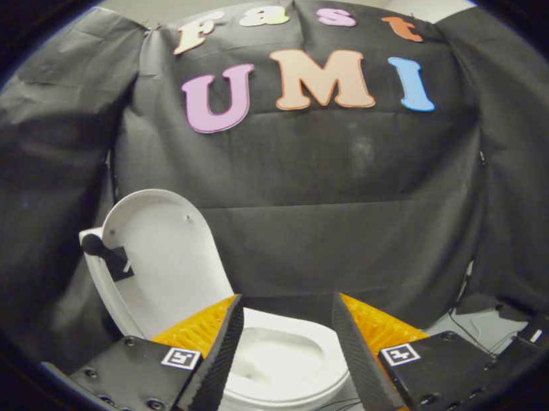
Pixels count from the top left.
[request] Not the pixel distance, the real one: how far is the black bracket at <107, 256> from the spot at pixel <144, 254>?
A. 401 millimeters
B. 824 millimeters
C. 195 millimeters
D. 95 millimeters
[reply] D.
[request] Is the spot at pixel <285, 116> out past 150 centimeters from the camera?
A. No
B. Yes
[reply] A.
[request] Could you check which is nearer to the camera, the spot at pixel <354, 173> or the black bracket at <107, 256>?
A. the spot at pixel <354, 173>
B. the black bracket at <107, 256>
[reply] B.
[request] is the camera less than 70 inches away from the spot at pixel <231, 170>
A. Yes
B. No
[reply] A.
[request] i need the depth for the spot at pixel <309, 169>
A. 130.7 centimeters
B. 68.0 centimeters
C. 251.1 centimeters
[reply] B.
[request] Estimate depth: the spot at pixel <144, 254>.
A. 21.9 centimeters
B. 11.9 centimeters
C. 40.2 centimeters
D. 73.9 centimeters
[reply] C.
